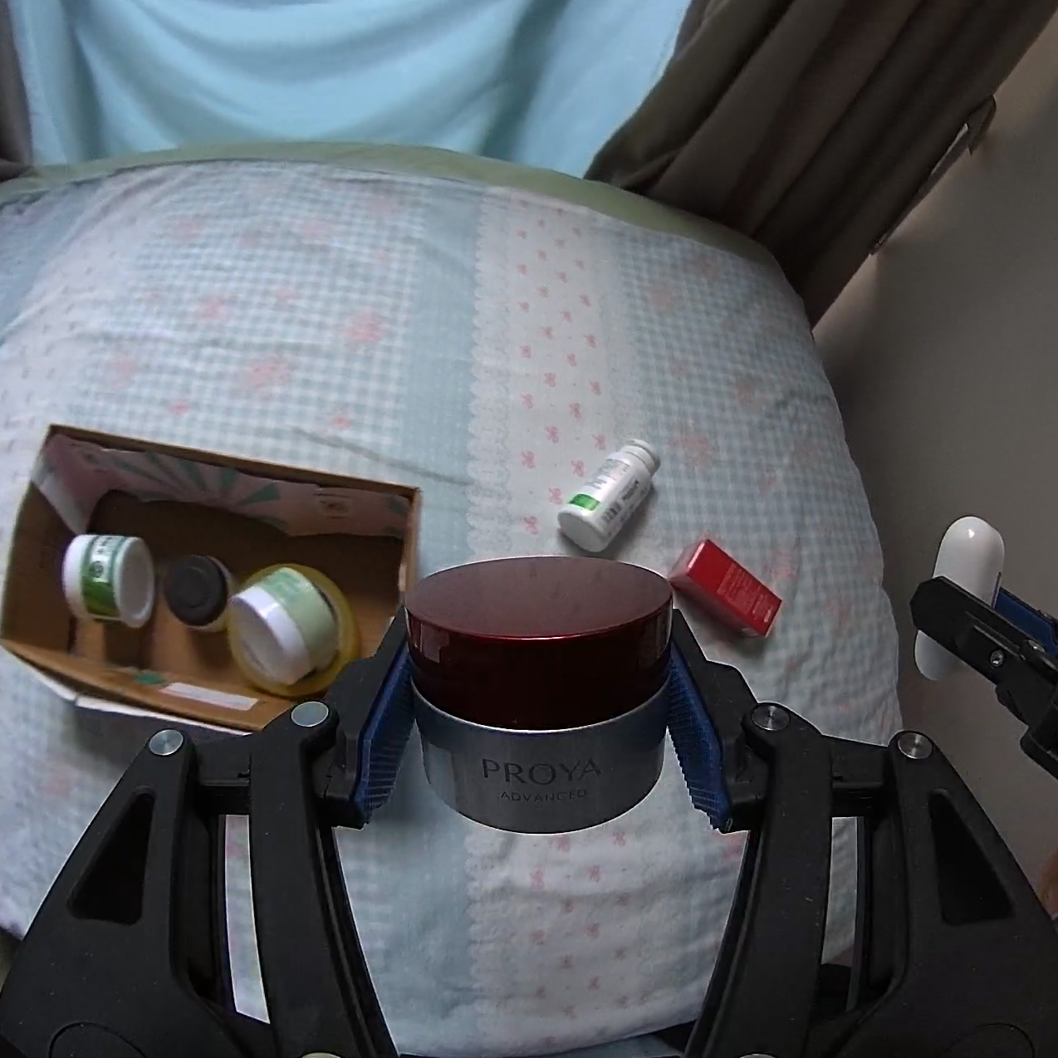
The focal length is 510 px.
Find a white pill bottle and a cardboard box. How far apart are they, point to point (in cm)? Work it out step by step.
White pill bottle: at (609, 500), depth ≈ 41.2 cm
Cardboard box: at (253, 515), depth ≈ 35.2 cm
Gap across the image ≈ 27.8 cm
Depth gap = 41.2 − 35.2 = 6.0 cm
Straight-line distance = √(gap across the image² + depth gap²) = √(27.8² + 6.0²) = 28.4 cm
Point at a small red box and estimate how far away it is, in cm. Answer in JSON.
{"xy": [706, 570], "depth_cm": 41.8}
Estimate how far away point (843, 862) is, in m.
0.359
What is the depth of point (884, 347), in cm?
69.1
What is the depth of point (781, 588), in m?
0.470
